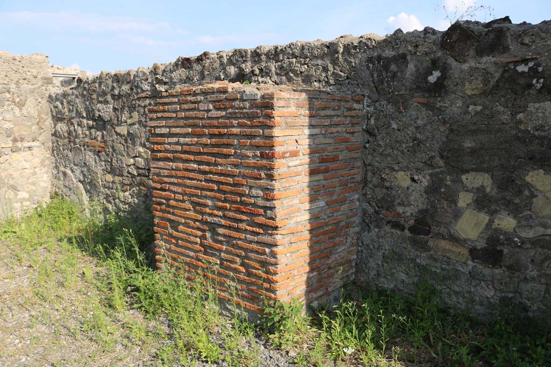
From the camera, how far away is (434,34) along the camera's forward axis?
312cm

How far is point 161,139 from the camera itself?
368 cm

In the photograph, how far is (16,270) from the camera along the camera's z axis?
14.5 ft

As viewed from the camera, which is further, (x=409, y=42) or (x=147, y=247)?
(x=147, y=247)

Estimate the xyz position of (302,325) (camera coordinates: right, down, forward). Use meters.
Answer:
(0.19, 1.01, 3.11)

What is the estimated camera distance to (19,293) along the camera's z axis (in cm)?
393

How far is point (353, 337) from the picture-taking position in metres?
2.95

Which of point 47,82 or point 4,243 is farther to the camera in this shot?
point 47,82

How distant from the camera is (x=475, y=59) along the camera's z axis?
292 cm

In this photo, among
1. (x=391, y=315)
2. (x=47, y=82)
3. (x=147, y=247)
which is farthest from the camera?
(x=47, y=82)

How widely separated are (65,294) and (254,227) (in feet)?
6.54

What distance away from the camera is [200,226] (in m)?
3.45

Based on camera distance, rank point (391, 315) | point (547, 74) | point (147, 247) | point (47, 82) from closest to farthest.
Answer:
point (547, 74)
point (391, 315)
point (147, 247)
point (47, 82)

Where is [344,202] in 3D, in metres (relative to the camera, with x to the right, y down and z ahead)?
(0.54, 0.15, 3.44)

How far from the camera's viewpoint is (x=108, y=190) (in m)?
5.69

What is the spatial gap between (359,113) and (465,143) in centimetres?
82

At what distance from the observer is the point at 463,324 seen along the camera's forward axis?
301 centimetres

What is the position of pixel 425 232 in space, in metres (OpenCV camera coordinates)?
(1.11, 0.36, 3.26)

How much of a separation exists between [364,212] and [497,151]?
1096mm

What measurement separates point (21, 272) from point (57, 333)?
1.42m

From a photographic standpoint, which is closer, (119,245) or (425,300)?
(425,300)

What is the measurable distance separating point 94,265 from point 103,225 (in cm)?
111

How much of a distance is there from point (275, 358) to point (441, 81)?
2187mm
